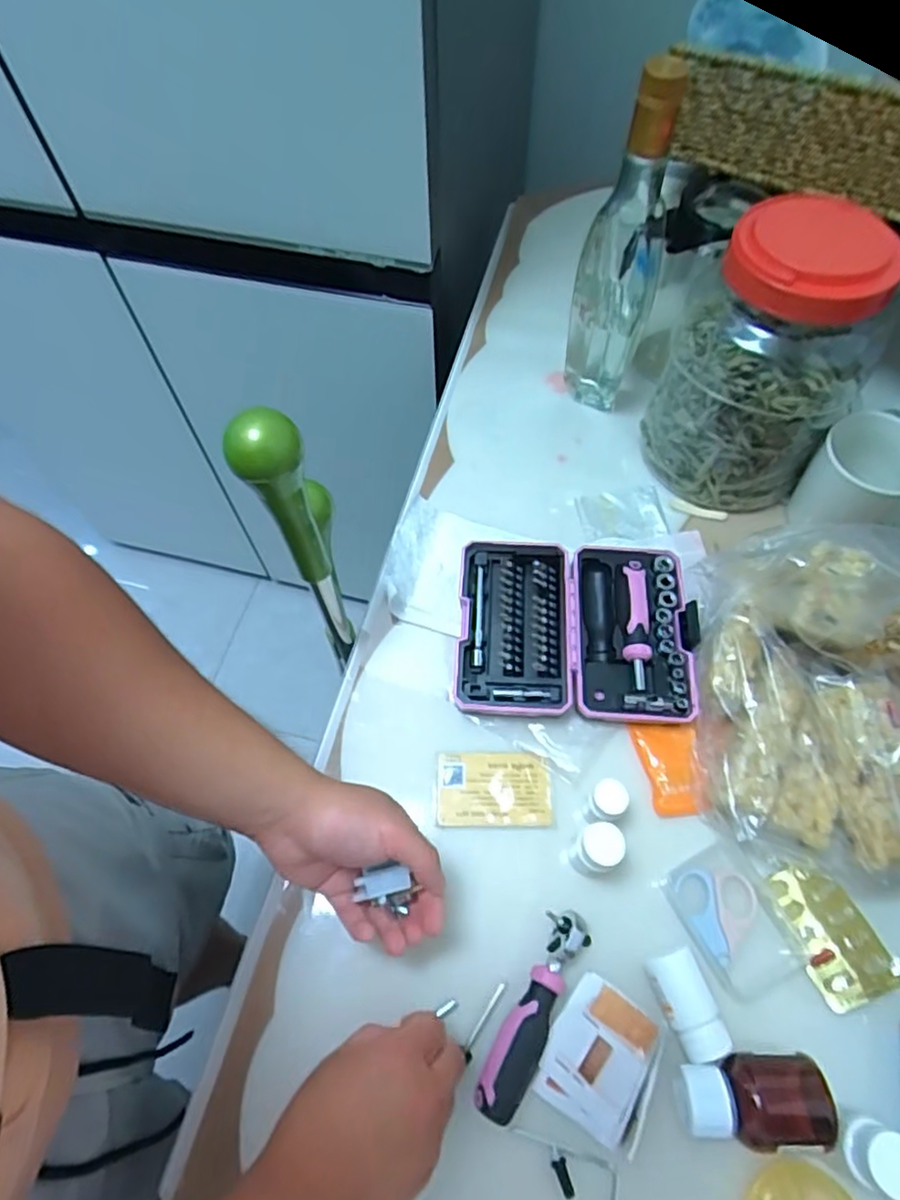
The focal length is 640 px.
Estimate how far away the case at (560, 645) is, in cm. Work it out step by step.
Endpoints: (457, 640), (699, 638)
Physical size: about 19.8 cm
Apparent size = sqrt((699 - 457)^2 + (640 - 638)^2) = 242 px
Depth = focal length * physical size / apparent size = 640 * 19.8 / 242 = 52.4 cm
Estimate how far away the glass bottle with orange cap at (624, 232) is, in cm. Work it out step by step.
Endpoints: (667, 53), (589, 406)
Physical size: about 31.4 cm
Apparent size = sqrt((667 - 589)^2 + (406 - 53)^2) = 362 px
Depth = focal length * physical size / apparent size = 640 * 31.4 / 362 = 55.5 cm
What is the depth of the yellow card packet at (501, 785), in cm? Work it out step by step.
Endpoints: (435, 790), (551, 790)
Physical size: about 8.8 cm
Apparent size = 551 - 435 = 116 px
Depth = focal length * physical size / apparent size = 640 * 8.8 / 116 = 48.6 cm
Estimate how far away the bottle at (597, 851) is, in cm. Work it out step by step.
Endpoints: (569, 850), (626, 850)
Physical size: about 3.9 cm
Apparent size = 626 - 569 = 57 px
Depth = focal length * physical size / apparent size = 640 * 3.9 / 57 = 43.8 cm
